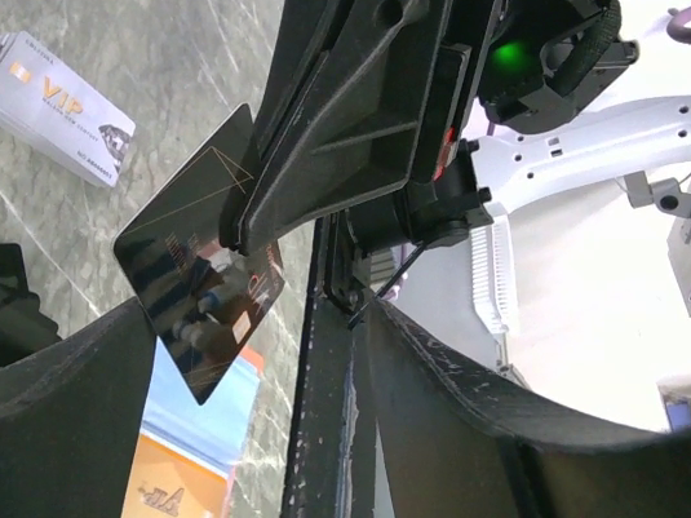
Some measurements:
If I'm looking through this camera, how far away is the silver card at [53, 110] (centimeters)? Round it. 30 cm from the camera.
depth check: the spot at [479, 291] beyond the dark glossy card at [202, 278]? yes
In this picture, how far from the camera is the spot at [53, 509] (centimeters)? Round it. It's 8 cm away.
Estimate how far from the lens the spot at [526, 51] is. Report lengths in centimeters. Round it. Close to 28 cm.
How much distance separates the camera from the spot at [487, 103] (centimeters)? Round it. 30 cm or so.
